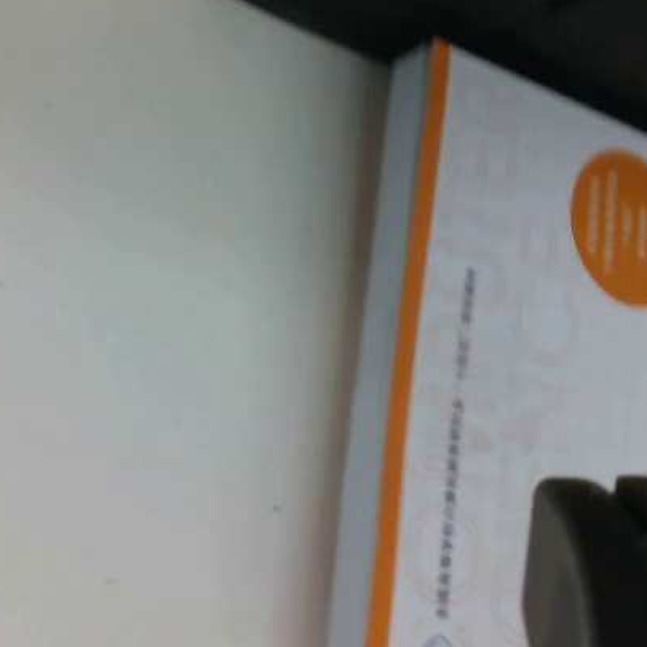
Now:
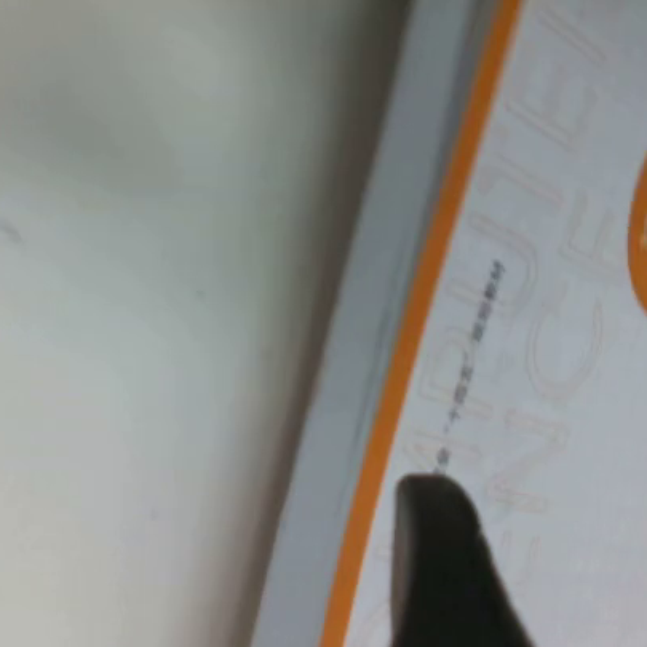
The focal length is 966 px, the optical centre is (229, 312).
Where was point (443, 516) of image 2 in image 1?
on the gripper
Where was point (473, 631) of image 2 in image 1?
on the gripper
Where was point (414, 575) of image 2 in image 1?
on the gripper
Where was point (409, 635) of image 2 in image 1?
on the gripper
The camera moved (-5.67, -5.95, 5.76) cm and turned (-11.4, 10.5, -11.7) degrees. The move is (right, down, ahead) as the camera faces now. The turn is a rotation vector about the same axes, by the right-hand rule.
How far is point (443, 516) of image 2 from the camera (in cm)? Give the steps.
Match in image 1: it moves with the camera, so can't triangulate
Depth ≈ 10.0 cm
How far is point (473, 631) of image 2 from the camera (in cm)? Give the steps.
Match in image 1: it moves with the camera, so can't triangulate
Depth ≈ 7.9 cm
